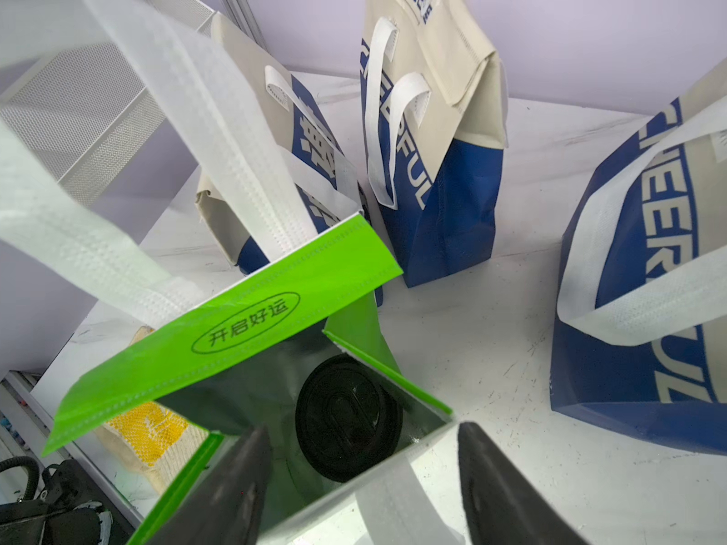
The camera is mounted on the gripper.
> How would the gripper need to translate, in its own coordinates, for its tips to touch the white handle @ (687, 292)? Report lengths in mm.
159 to the right / 11 up / 67 forward
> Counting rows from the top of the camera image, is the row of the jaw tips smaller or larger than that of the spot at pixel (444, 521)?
smaller
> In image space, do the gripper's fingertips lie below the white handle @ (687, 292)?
yes
